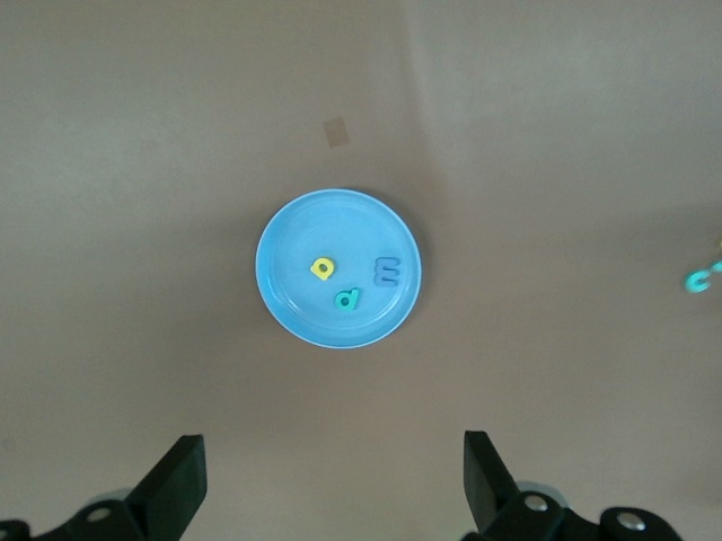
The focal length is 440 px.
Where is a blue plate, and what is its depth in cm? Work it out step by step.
Position in the image: (336, 256)
Opposite edges: (256, 268), (421, 268)
Apparent size = 421 − 256 = 165 px
True size ≈ 19.6 cm
Depth = focal length × true size ÷ apparent size = 440 × 19.6 ÷ 165 = 52.3 cm
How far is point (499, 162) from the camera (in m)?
0.49
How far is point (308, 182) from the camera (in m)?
0.51
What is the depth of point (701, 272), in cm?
50.8
